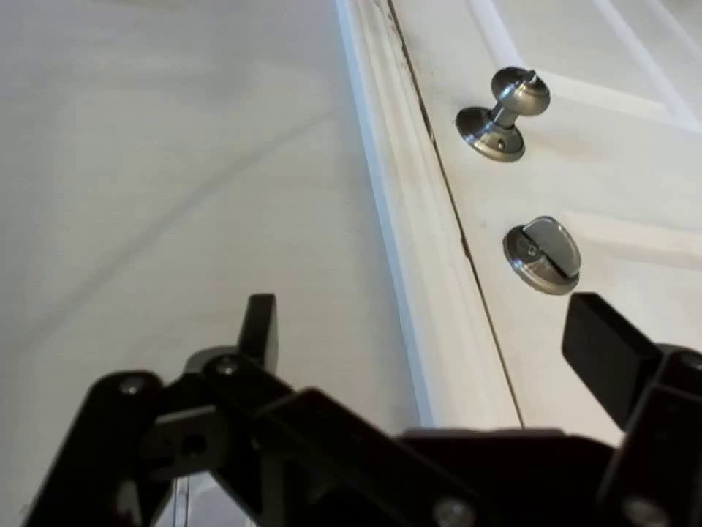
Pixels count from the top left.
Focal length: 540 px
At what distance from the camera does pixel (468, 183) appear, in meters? About 0.442 meters
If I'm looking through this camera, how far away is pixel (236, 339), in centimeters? About 27.7 centimeters
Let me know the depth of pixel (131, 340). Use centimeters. About 25.6 centimeters
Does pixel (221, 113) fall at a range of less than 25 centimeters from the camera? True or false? False
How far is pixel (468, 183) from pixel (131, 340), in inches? About 11.6 inches
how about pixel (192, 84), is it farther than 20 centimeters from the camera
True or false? True
